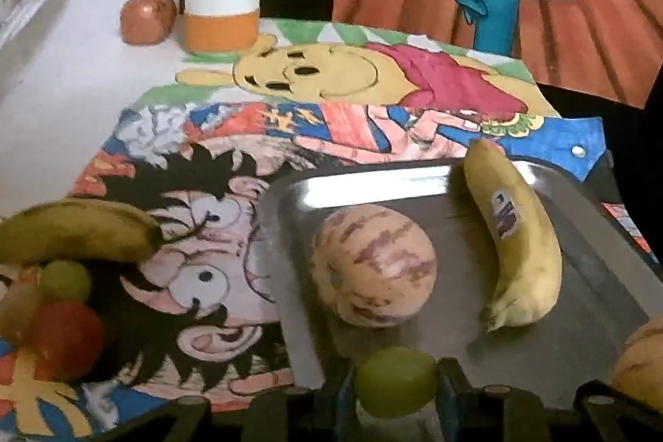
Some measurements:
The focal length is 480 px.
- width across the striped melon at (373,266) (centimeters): 5.2
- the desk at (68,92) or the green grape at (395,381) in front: green grape
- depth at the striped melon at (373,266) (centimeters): 18.1
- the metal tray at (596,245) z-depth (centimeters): 27.2
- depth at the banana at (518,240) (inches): 8.9
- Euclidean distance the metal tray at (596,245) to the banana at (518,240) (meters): 0.078
